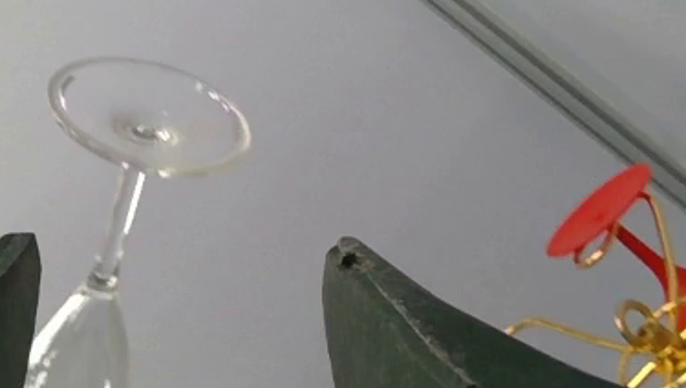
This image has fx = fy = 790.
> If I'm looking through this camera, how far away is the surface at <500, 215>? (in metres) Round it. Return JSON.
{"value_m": 0.93}
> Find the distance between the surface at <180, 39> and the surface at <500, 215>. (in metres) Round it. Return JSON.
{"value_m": 0.41}
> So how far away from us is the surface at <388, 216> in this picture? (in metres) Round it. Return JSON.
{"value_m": 0.89}
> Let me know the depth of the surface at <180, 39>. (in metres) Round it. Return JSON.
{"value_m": 0.86}
